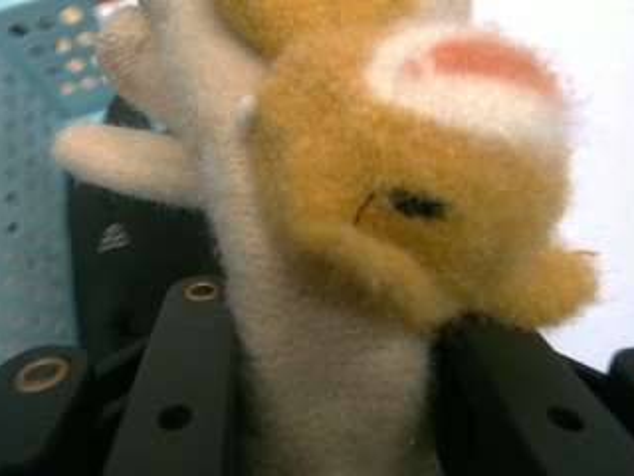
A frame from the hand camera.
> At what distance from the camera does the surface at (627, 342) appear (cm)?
23.3 cm
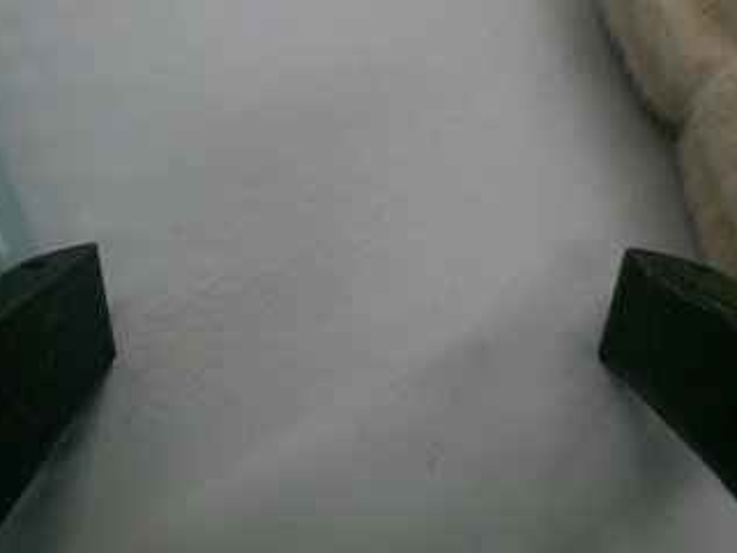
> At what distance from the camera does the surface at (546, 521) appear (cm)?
8.7 cm
